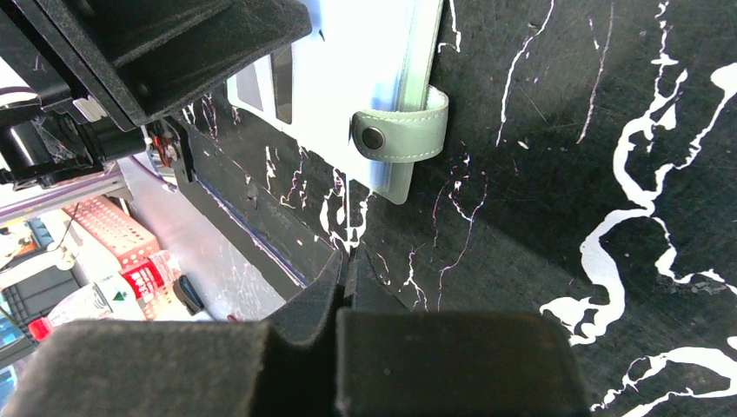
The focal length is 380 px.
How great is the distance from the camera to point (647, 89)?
0.351 feet

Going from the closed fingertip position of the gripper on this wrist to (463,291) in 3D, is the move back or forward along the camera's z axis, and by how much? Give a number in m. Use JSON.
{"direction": "forward", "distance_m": 0.044}

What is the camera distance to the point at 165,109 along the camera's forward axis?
142mm

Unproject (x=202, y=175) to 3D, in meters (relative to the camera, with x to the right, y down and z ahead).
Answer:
(-0.184, -0.040, 0.413)

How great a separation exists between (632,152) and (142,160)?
23.54 inches

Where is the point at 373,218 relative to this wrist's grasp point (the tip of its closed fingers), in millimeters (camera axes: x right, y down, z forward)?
(10, -14, 72)

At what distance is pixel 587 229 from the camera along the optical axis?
0.446 feet

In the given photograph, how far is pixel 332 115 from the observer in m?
0.20

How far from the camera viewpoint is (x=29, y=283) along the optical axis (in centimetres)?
233.3

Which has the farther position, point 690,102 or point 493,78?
point 493,78

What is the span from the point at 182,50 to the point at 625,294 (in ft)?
0.62

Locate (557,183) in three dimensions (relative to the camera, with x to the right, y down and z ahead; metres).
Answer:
(0.069, -0.010, 0.137)

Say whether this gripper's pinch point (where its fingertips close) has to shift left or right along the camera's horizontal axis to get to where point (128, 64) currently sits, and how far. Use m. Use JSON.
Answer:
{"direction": "left", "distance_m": 0.077}

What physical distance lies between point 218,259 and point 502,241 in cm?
42.1

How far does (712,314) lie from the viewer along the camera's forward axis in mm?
119

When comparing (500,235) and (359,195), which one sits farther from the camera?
(359,195)

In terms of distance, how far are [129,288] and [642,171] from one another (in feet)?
2.47

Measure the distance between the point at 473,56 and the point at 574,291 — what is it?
100 mm

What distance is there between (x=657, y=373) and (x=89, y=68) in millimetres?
226

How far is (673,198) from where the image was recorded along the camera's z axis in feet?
0.37

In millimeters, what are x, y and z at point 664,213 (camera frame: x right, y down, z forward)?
(92, 0, 116)

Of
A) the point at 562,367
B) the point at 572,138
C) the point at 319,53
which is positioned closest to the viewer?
the point at 562,367

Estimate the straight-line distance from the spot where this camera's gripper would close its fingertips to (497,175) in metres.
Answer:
0.07

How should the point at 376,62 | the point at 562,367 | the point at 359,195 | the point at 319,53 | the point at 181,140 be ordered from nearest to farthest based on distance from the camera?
1. the point at 562,367
2. the point at 376,62
3. the point at 319,53
4. the point at 359,195
5. the point at 181,140

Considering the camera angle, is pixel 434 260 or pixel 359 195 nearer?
pixel 434 260

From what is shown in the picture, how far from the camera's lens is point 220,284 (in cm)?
54.9

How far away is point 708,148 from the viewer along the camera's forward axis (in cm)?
10.3
